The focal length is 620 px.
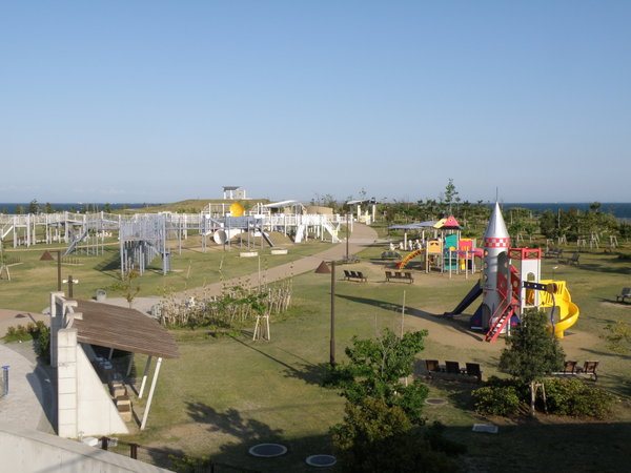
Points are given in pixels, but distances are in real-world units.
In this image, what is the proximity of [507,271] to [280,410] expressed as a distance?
41.4 feet

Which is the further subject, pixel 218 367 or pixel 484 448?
pixel 218 367

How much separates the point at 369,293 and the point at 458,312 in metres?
7.20

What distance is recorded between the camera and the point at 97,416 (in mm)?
14227

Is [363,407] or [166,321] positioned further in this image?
[166,321]

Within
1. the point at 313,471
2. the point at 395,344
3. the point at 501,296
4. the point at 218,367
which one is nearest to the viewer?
the point at 313,471

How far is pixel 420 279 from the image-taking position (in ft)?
130

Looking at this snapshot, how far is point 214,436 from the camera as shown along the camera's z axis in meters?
14.2

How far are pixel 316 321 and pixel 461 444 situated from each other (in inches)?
543

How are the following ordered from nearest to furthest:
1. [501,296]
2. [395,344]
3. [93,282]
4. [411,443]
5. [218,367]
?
1. [411,443]
2. [395,344]
3. [218,367]
4. [501,296]
5. [93,282]

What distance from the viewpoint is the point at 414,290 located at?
35.0m

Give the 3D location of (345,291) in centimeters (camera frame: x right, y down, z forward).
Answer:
(167, 308, 3472)

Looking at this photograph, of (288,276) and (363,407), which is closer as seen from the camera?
(363,407)

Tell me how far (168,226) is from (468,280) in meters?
26.5

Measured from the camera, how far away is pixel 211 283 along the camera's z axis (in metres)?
37.4

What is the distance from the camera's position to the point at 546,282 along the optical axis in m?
24.4

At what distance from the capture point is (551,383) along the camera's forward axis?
16.4m

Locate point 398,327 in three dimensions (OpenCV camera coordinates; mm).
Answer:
(3329, 3668, 25062)

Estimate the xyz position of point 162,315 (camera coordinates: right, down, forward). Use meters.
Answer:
(-6.41, 3.33, 26.05)

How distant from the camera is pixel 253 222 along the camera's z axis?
5788 centimetres

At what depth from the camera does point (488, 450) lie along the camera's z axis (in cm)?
1331

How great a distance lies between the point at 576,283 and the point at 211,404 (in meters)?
25.5

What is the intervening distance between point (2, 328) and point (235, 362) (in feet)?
38.2
